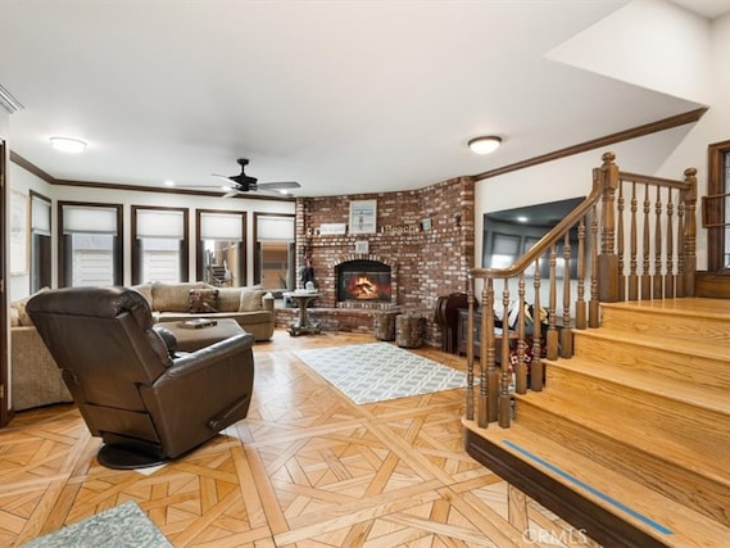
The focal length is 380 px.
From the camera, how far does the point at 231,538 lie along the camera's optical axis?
1.65 m

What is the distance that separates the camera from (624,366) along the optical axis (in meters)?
2.27

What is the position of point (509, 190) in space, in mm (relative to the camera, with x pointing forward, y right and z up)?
(4978, 1899, 1096)

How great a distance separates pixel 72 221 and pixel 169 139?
330 cm

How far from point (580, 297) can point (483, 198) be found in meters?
3.05

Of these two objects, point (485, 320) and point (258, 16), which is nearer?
point (258, 16)

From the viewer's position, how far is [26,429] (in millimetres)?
2744

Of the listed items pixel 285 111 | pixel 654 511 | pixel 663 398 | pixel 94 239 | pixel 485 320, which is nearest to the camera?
pixel 654 511

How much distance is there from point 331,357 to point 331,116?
9.70ft

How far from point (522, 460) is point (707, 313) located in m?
1.34

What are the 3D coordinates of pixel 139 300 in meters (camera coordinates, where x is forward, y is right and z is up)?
(1.96, -1.20, -0.14)

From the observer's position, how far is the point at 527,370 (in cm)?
273

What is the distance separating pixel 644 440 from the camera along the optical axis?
5.90ft

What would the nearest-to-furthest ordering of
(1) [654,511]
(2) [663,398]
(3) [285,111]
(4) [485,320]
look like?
(1) [654,511]
(2) [663,398]
(4) [485,320]
(3) [285,111]

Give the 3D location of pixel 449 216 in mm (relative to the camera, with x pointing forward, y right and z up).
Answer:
(5804, 1296, 888)

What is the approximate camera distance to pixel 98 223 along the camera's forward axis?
5.97 m

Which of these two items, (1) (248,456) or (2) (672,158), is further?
(2) (672,158)

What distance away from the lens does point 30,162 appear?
4.70 metres

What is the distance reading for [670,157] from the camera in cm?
337

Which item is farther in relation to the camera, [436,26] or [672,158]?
[672,158]

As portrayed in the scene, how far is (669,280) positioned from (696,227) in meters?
0.50

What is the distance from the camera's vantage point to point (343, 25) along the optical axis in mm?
2027

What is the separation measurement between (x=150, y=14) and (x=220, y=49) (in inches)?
15.5
